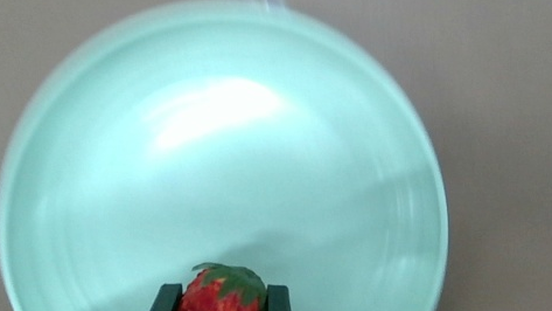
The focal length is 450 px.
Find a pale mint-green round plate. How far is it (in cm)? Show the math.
Location: (217, 130)
Endpoints: (0, 180), (441, 180)
Size in pixels = 441 - 0 = 441 px
Actual size: about 19.3 cm
Depth = focal length * actual size / size in pixels = 450 * 19.3 / 441 = 19.7 cm
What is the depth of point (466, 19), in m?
0.22
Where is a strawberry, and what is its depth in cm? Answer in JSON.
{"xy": [222, 304], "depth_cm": 14.4}
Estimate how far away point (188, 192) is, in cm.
21.8
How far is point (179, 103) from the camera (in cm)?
21.6
